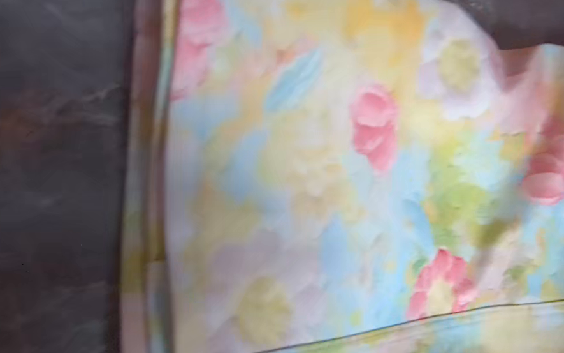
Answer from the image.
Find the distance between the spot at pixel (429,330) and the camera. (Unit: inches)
6.9 in

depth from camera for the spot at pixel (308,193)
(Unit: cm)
15.3 cm

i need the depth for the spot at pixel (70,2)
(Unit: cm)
14.8 cm

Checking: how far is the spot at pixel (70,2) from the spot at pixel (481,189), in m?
0.172 m

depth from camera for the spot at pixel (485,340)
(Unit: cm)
18.6 cm

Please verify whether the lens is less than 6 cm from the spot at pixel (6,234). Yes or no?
no

